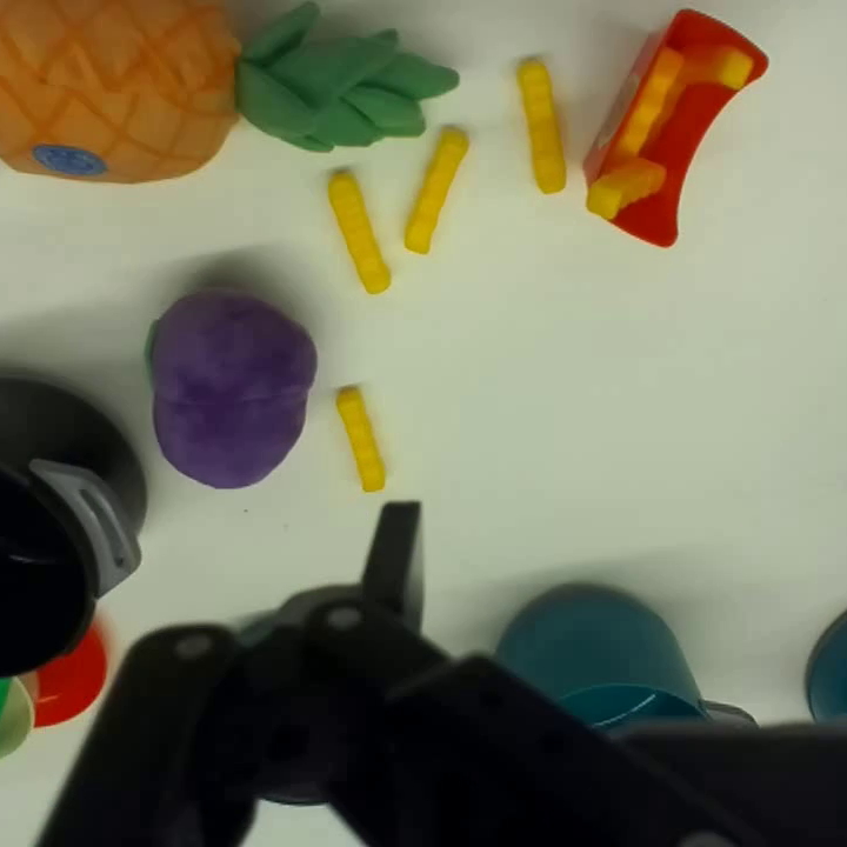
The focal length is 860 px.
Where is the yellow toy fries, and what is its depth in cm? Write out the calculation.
Position in the image: (438, 191)
Opposite edges: (410, 252), (459, 127)
Size in the image = √((459 − 410)² + (252 − 127)²) = 134 px
Actual size ≈ 5.6 cm
Distance = focal length × actual size / size in the image = 860 × 5.6 / 134 = 35.9 cm
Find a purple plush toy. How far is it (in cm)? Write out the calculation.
Position in the image: (231, 389)
Opposite edges: (232, 291), (232, 488)
Size in the image = 488 − 291 = 197 px
Actual size ≈ 8.4 cm
Distance = focal length × actual size / size in the image = 860 × 8.4 / 197 = 36.7 cm
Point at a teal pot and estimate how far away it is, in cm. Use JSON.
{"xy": [601, 653], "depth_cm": 42.5}
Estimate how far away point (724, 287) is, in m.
0.406
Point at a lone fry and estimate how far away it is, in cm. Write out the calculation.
Position in the image: (361, 440)
Opposite edges: (344, 386), (378, 490)
Size in the image = √((378 − 344)² + (490 − 386)²) = 109 px
Actual size ≈ 5.6 cm
Distance = focal length × actual size / size in the image = 860 × 5.6 / 109 = 44.2 cm
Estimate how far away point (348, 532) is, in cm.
45.4
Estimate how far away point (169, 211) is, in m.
0.373
